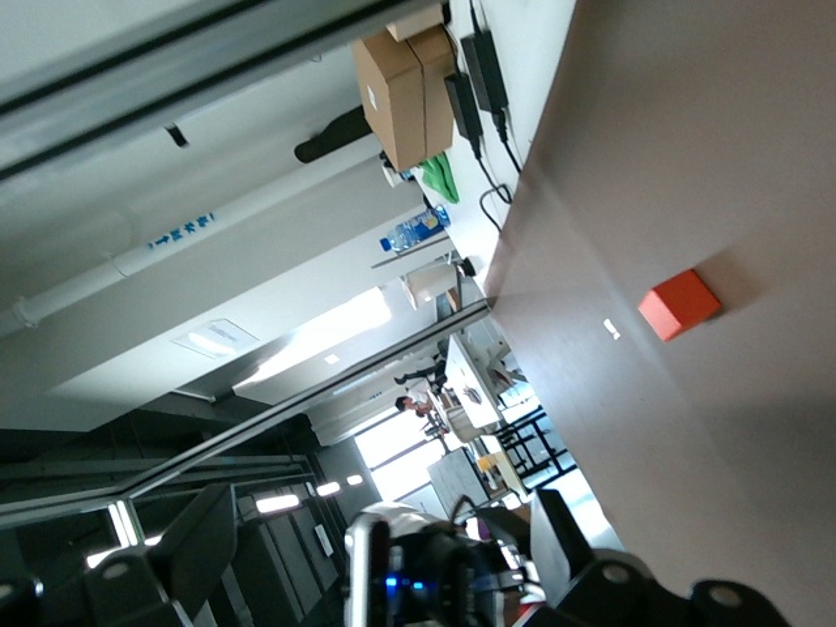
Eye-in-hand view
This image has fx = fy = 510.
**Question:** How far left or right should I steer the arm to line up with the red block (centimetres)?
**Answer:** 27.3 centimeters to the right to line up with the red block.

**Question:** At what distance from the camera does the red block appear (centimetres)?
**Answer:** Around 50.0 centimeters.

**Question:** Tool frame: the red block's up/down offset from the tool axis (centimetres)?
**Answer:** A correction of 3.2 centimeters up.

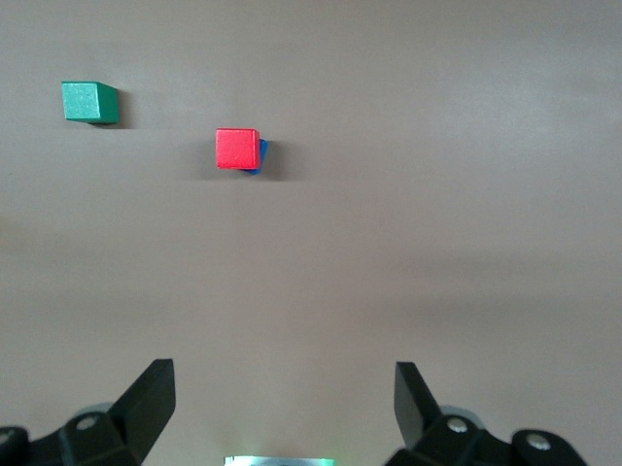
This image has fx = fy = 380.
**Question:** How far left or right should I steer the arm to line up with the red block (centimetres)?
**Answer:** 8.2 centimeters to the left to line up with the red block.

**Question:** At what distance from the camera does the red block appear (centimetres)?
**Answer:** Around 46.9 centimeters.

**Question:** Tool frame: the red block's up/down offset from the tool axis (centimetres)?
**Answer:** A correction of 13.7 centimeters up.

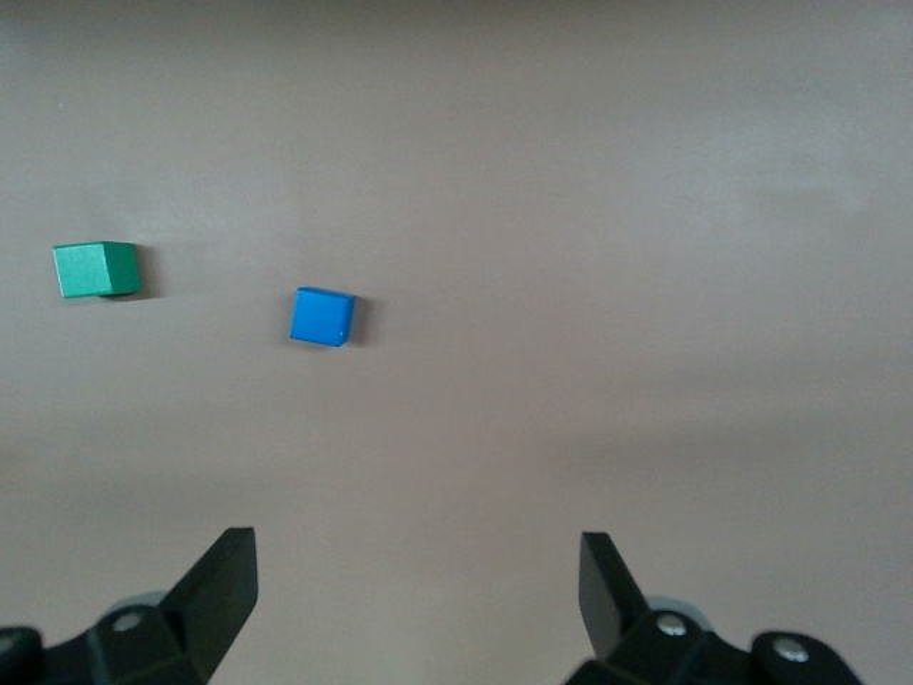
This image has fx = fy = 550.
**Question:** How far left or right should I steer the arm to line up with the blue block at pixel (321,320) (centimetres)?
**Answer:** 11.7 centimeters to the left to line up with the blue block at pixel (321,320).

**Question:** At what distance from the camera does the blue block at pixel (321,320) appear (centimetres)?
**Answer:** Around 52.4 centimeters.

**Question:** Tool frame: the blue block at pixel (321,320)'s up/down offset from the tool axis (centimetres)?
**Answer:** A correction of 4.1 centimeters up.

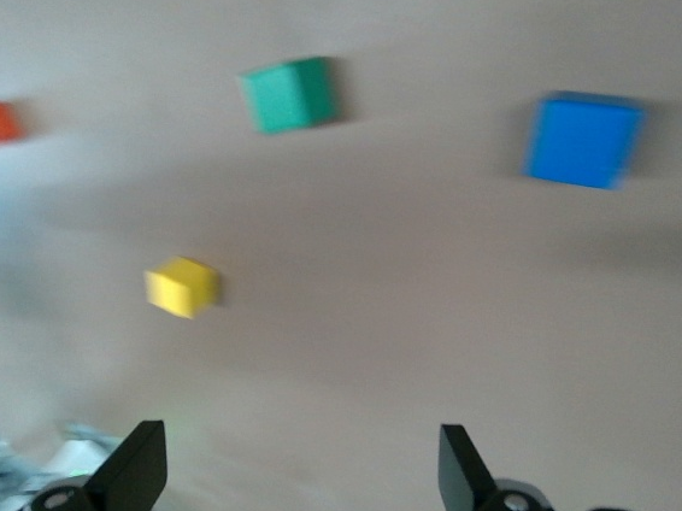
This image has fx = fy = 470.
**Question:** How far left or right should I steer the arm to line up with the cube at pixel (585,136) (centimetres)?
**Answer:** 16.1 centimeters to the right to line up with the cube at pixel (585,136).

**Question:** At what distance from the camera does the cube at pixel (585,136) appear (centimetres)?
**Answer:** Around 27.9 centimeters.

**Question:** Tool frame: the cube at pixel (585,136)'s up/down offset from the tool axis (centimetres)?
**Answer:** A correction of 12.3 centimeters up.

